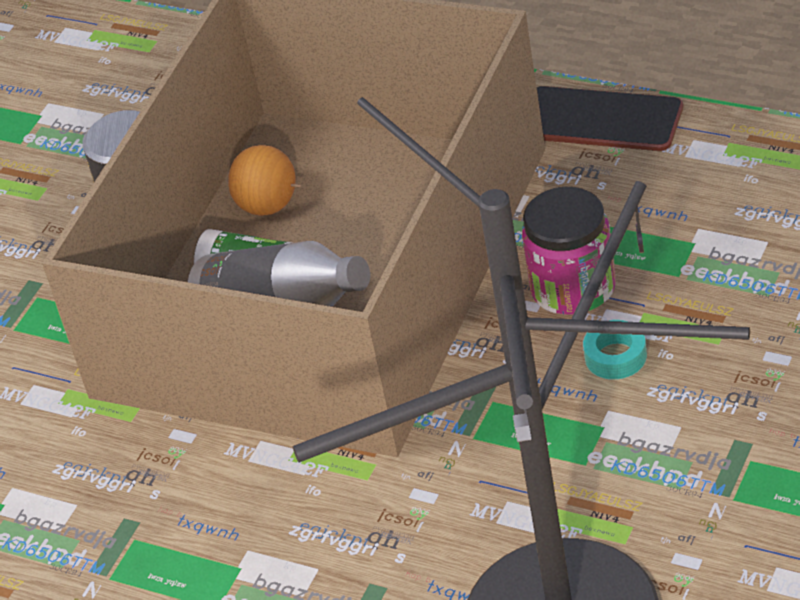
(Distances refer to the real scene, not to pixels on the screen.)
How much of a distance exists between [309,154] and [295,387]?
378 mm

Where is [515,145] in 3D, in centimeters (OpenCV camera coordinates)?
(10.6, -14.2, 227.0)

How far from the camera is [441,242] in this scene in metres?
2.123

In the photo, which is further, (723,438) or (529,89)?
(529,89)

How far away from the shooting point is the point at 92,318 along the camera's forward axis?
2121mm

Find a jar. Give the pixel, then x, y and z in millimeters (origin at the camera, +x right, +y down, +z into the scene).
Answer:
(565, 247), at (143, -45, 2134)

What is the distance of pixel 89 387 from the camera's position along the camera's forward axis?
7.207 feet

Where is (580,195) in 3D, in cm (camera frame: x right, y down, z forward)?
(15.9, -9.2, 216.5)

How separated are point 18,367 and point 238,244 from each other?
0.230 metres

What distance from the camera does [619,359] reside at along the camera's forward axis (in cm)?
212.2

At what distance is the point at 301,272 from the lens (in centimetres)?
211.3

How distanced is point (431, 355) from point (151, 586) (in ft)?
1.041

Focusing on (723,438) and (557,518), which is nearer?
(557,518)

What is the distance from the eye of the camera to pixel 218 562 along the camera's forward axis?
2052 millimetres

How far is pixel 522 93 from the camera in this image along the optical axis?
2.266 metres

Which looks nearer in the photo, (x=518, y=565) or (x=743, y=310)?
(x=518, y=565)

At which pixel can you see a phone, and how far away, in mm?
[608,118], 2363 mm

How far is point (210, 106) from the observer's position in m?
2.336

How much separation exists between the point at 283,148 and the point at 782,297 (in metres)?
0.530
